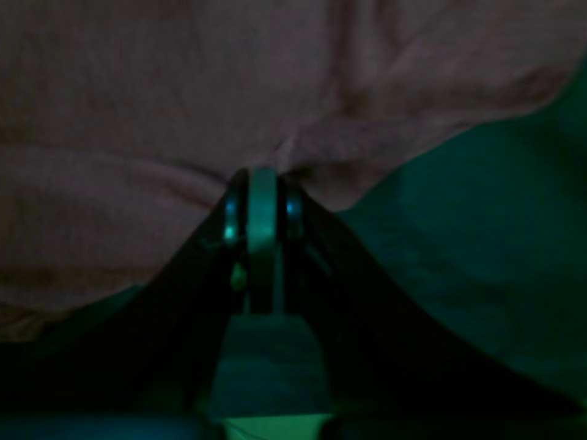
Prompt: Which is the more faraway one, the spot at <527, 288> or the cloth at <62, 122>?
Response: The spot at <527, 288>

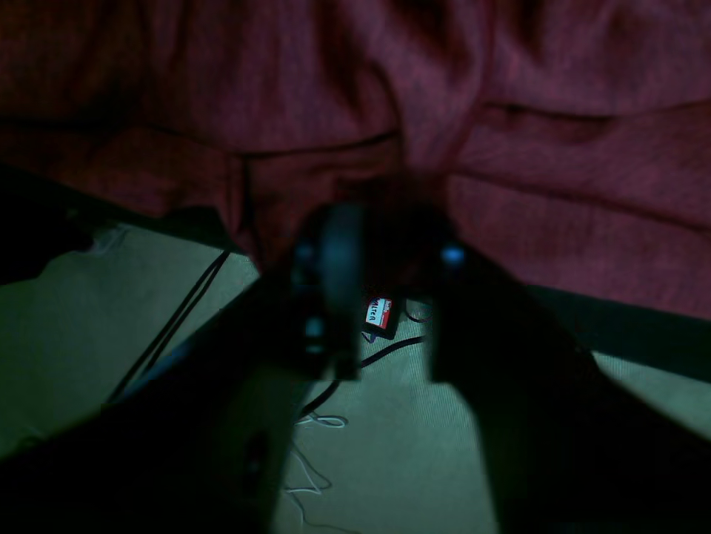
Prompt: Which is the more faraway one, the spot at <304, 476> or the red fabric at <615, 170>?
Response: The spot at <304, 476>

